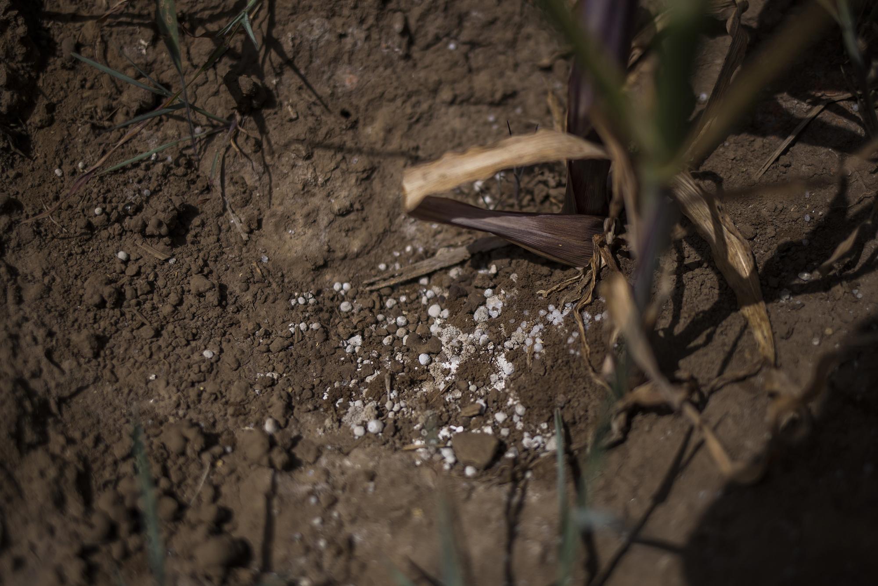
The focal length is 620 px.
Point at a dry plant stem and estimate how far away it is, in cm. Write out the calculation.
Position in the image: (661, 383)
Edges: (605, 283), (740, 481)
Size in the image = √((740 - 605)² + (481 - 283)²) = 240 px
Real size ≈ 10.5 cm
Distance from the camera = focal length × real size / size in the image = 620 × 10.5 / 240 = 27.1 cm
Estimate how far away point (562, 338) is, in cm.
36.8
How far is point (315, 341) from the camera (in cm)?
38.6
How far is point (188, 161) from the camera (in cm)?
40.4
